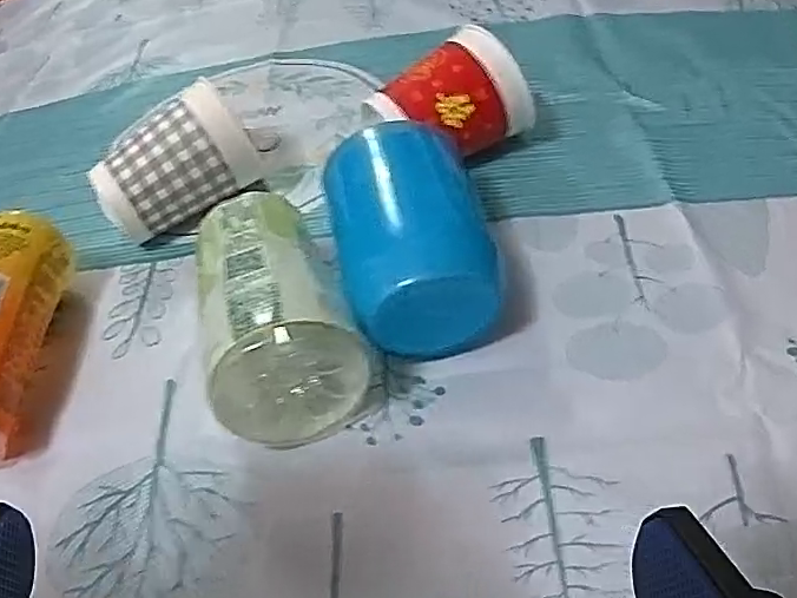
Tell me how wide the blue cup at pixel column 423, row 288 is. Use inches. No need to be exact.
3in

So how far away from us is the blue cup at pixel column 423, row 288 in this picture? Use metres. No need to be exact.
0.30m

